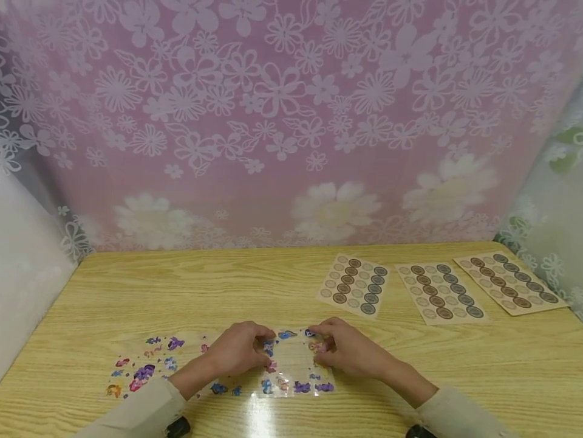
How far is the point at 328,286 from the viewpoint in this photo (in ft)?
2.02

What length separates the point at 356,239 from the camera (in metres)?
0.70

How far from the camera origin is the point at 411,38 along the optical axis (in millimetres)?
430

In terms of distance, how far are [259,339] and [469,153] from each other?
20.56 inches

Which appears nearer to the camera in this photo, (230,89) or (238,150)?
(230,89)

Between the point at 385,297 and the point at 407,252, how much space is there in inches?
6.07

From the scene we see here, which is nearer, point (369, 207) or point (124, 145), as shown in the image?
point (124, 145)

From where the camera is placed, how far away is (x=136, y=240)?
647 mm

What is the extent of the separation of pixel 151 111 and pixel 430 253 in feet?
2.15

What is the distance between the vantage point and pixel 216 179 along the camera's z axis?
544mm

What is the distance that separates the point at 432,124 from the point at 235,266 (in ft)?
1.58

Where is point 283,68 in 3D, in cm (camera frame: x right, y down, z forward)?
(-1.2, -24.4, 42.8)

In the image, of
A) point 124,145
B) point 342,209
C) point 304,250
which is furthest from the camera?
point 304,250

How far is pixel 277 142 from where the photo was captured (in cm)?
50.3

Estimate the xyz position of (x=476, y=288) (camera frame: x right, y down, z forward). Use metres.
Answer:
(0.358, 0.151, 0.625)

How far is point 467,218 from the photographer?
2.265ft

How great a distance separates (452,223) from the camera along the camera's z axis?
0.69m

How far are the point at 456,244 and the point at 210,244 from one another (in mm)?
571

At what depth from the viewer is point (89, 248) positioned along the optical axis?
65.1 cm

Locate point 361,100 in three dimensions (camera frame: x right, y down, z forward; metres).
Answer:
(0.108, -0.208, 0.479)

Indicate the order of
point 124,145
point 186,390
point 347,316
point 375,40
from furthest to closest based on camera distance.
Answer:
1. point 347,316
2. point 124,145
3. point 375,40
4. point 186,390

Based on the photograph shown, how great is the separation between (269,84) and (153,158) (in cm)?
24.7

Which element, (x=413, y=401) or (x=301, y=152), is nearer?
(x=413, y=401)
